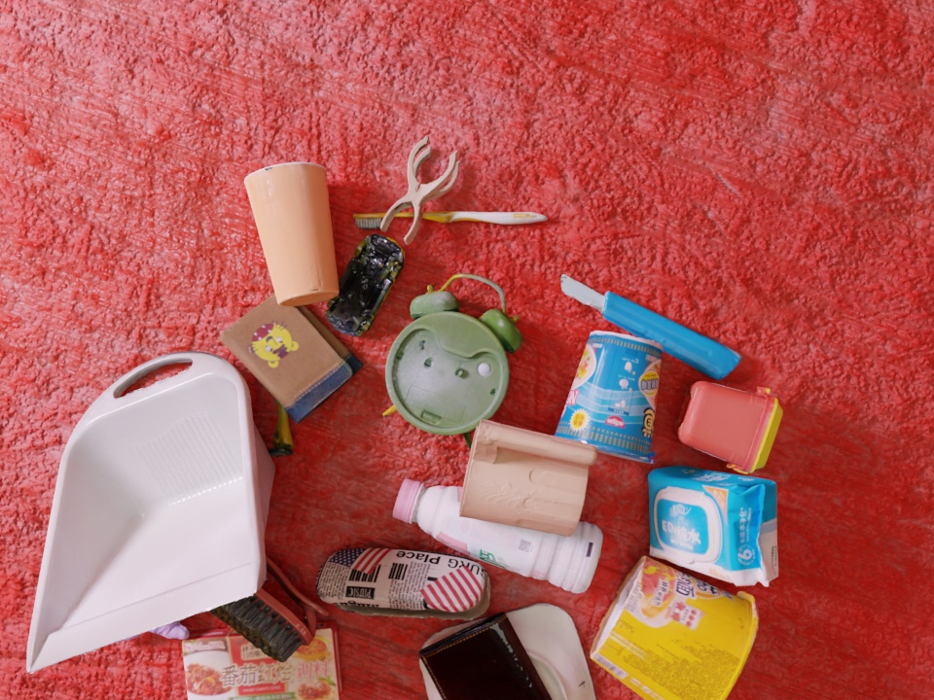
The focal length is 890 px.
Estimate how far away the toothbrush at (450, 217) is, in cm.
87.5
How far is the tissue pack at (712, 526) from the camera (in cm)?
81.7
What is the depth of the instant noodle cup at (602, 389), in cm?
83.9
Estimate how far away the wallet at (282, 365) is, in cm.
86.6
